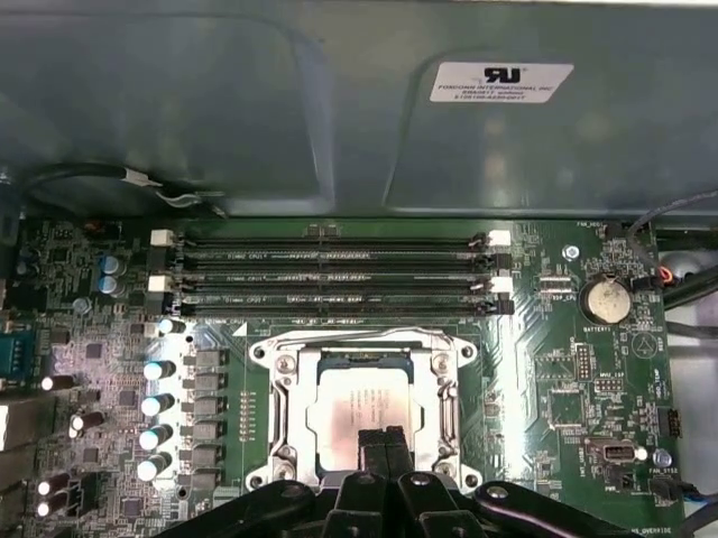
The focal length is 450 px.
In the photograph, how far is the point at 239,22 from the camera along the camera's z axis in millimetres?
87

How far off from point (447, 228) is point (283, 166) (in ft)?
0.284

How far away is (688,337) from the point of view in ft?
0.736

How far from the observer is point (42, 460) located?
7.54 inches

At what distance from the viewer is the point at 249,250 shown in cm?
20.6

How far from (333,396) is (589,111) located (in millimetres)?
141

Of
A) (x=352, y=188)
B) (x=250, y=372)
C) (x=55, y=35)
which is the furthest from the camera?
(x=250, y=372)

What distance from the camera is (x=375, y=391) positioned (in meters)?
0.192

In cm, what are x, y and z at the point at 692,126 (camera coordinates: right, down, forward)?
(9.7, -4.3, 12.7)

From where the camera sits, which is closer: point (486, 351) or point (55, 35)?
point (55, 35)

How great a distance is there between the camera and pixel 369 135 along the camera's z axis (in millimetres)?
133

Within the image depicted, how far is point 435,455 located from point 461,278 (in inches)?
3.10

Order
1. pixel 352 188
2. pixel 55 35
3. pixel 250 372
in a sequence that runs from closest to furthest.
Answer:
pixel 55 35 → pixel 352 188 → pixel 250 372

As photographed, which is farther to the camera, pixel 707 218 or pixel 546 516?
pixel 707 218

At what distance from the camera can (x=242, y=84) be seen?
109mm

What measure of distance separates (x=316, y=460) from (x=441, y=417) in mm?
57

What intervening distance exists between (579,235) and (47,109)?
0.215 meters

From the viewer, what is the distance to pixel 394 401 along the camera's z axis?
19.2 cm

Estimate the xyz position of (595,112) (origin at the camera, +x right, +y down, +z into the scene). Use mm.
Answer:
(64, -44, 119)

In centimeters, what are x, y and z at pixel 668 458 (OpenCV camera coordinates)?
(13.9, 8.3, 19.7)

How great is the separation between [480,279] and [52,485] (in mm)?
201

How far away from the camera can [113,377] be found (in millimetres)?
198

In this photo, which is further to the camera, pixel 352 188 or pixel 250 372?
pixel 250 372
